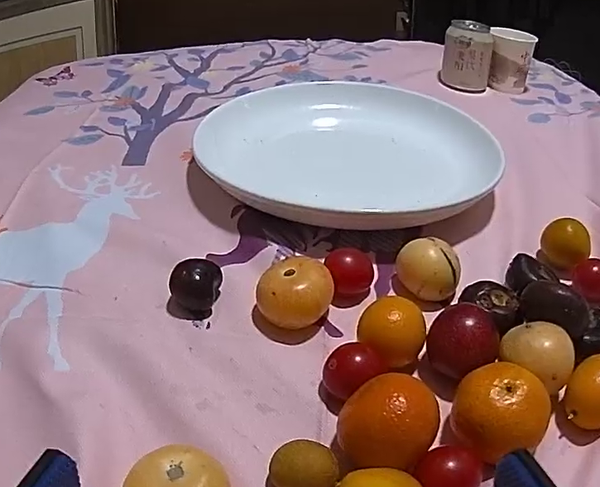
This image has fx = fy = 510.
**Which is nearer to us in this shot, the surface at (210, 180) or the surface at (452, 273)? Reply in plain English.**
The surface at (452, 273) is closer.

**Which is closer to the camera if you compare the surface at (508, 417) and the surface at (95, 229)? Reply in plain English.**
The surface at (508, 417) is nearer the lens.

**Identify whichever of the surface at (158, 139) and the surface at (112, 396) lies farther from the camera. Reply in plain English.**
The surface at (158, 139), it's more distant.

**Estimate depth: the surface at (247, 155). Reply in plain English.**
Around 0.435 meters.

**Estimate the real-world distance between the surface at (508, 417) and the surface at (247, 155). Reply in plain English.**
0.312 meters or so.

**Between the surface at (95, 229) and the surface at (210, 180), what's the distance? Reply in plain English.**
Estimated: 0.104 meters.

